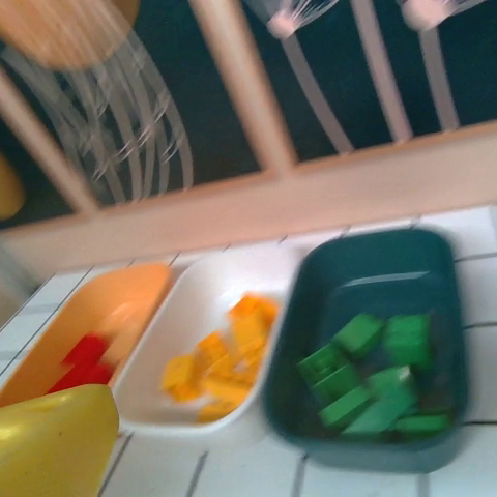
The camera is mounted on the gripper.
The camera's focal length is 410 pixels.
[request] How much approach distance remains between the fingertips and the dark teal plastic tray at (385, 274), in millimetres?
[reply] 345
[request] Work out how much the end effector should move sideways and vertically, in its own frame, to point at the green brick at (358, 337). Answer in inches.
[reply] right by 2.0, down by 7.3
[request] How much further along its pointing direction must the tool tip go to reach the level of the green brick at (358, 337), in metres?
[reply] 0.260
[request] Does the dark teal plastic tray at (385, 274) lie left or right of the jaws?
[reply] right
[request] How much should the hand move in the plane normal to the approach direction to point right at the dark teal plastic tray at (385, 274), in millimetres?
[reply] right by 91, down by 162
